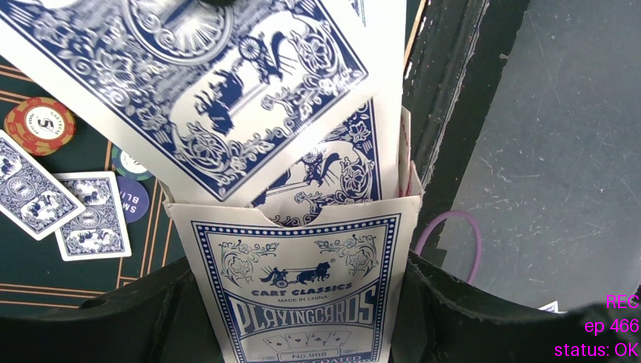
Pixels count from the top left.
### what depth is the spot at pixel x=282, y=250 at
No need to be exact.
Estimated at 8 cm.

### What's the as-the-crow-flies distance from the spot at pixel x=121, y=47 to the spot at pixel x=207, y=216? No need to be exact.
My estimate is 4 cm.

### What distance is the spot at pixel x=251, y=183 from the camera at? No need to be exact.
Somewhere near 9 cm.

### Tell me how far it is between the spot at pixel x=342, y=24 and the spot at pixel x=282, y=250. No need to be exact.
I get 6 cm.

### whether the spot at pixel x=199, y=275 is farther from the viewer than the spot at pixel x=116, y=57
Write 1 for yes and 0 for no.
1

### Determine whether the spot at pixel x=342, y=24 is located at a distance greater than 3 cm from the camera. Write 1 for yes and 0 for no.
1

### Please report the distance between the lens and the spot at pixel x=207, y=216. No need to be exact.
The depth is 8 cm.

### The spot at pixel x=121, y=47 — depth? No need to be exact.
That's 7 cm.

